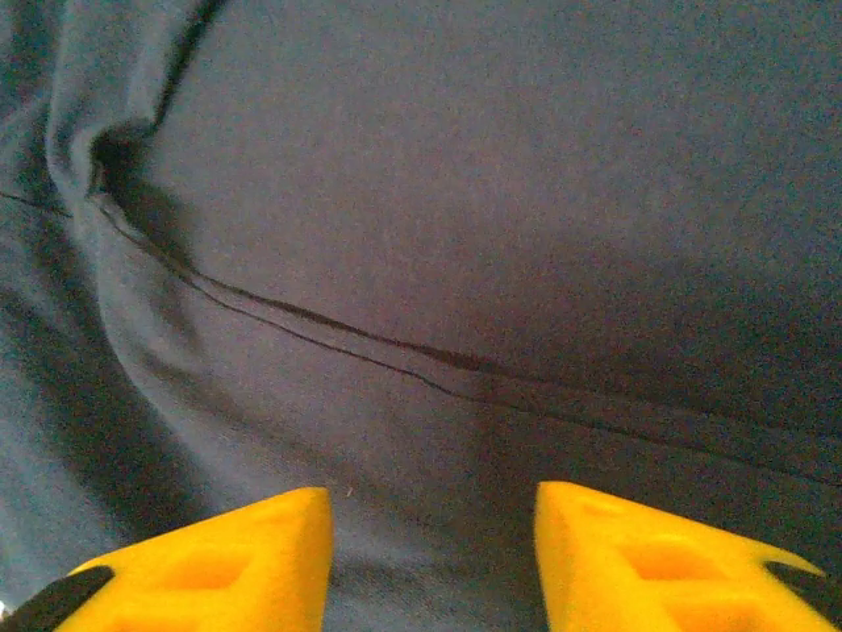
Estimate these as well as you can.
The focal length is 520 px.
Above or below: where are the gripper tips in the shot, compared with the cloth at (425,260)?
below
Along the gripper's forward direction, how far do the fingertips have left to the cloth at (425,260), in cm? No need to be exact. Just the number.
7
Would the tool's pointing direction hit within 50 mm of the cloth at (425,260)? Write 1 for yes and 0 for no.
1
